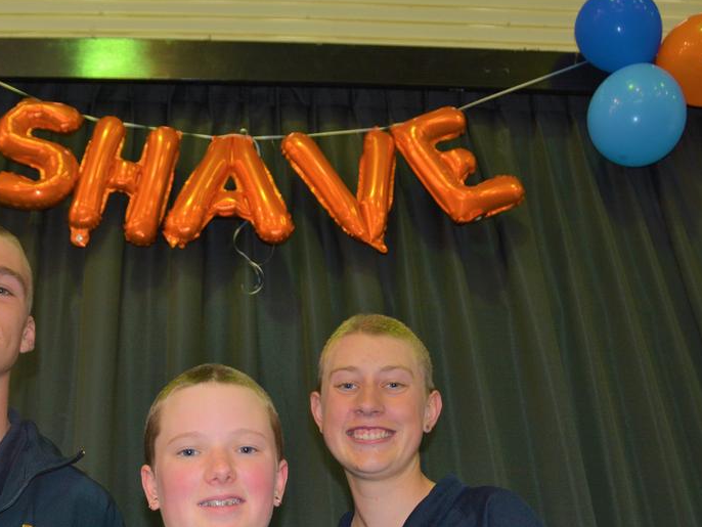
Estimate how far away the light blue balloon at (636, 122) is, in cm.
269.1
